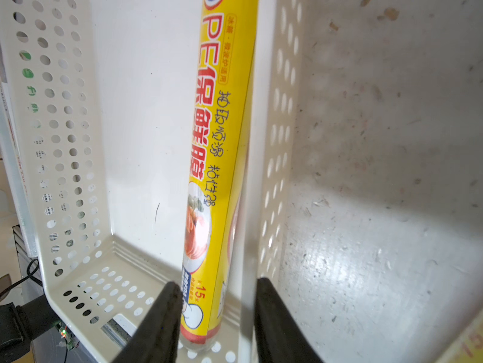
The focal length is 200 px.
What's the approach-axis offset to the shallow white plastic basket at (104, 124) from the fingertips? About 18.1 centimetres
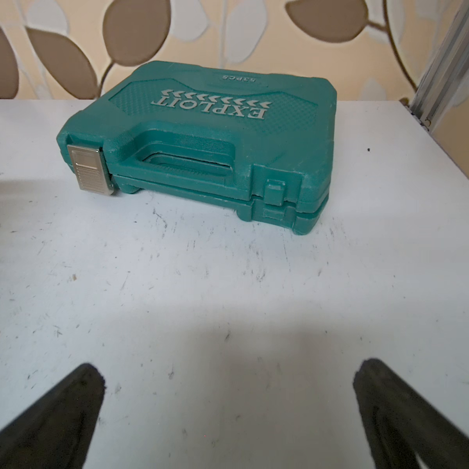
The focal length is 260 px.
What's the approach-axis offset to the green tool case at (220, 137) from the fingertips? About 17.2 centimetres
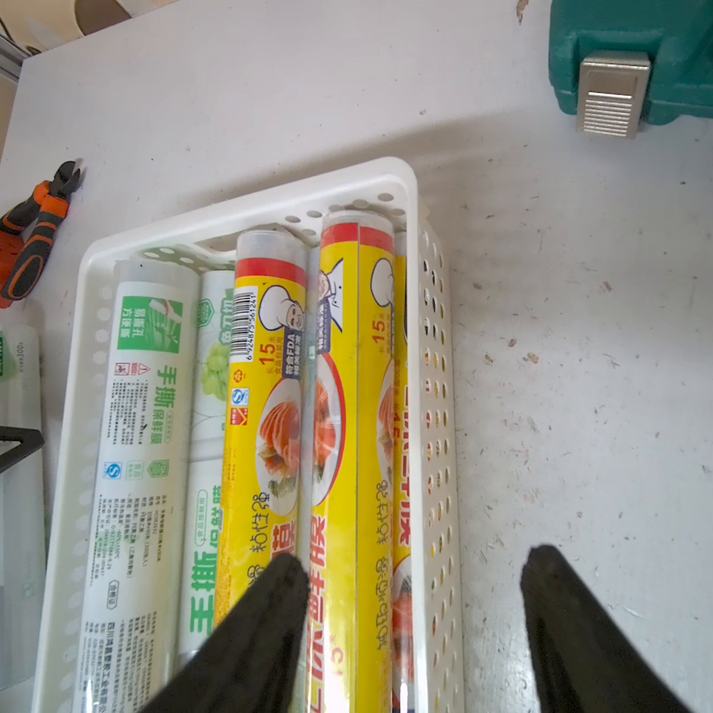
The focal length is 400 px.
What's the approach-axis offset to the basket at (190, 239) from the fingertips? About 18.9 centimetres
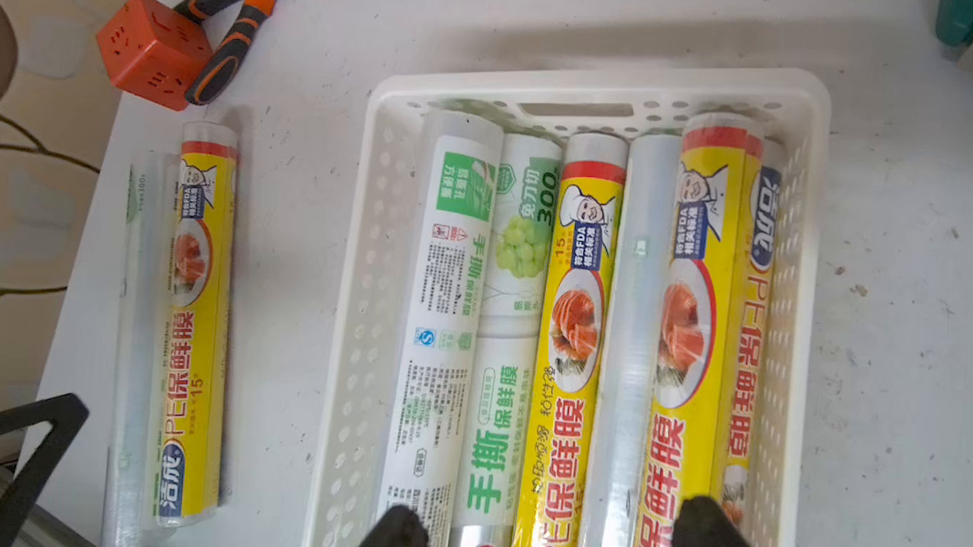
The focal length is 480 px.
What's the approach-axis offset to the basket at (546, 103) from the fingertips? About 21.7 centimetres
